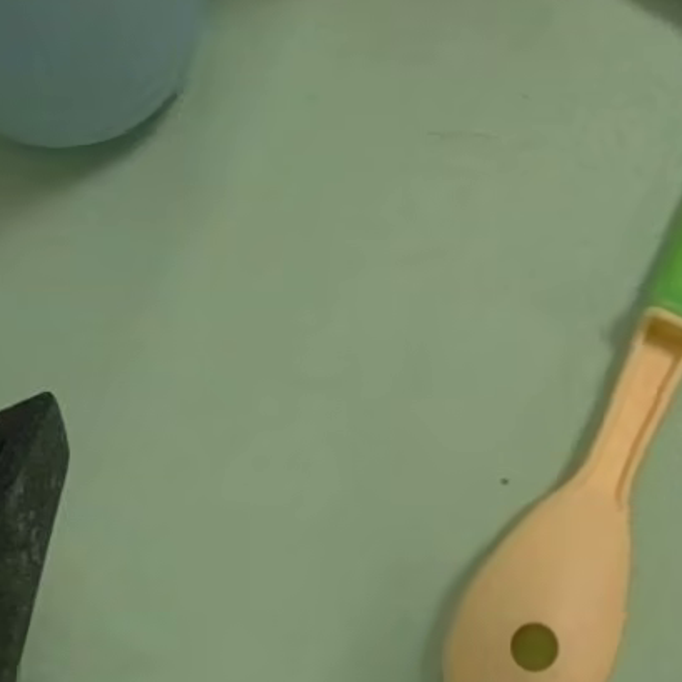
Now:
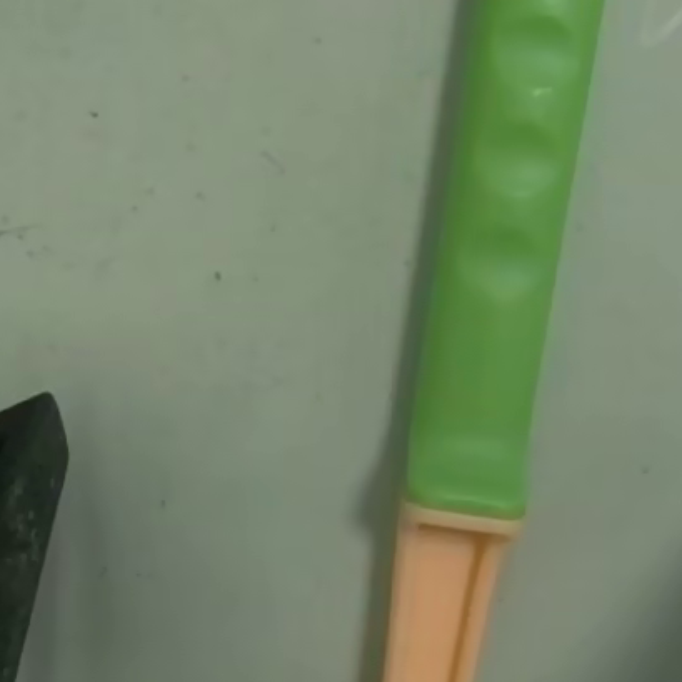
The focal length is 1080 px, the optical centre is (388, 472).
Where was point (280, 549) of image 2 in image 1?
[559, 342]
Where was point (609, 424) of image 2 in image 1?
out of view
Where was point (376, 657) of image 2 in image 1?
[595, 422]
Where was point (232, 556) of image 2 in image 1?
[531, 339]
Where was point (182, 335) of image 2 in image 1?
[541, 210]
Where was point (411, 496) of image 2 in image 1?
[648, 310]
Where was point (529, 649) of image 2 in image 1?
out of view
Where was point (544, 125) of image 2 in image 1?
out of view
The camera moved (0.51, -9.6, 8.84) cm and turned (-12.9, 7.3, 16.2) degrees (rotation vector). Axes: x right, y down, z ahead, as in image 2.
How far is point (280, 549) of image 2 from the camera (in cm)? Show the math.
In image 1: (559, 342)
Lens distortion: small
With the camera's turn undone = (559, 342) rotated by (12.9, -7.3, -16.2) degrees = (347, 64)
Shift in y = 64 - 549 = -485 px
Pixels from centre = 64 - 472 = -408 px
Depth = (focal length * move down - pixels from centre * move ahead) / shift = (1080 * (-9.6) - (-408) * 8.84) / (-485) = (-10368 - (-3606.72)) / (-485) = -6761.28 / (-485) = 13.9 cm
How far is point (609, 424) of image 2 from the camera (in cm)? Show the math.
In image 1: out of view, so can't triangulate
Estimated depth ~ 13.8 cm
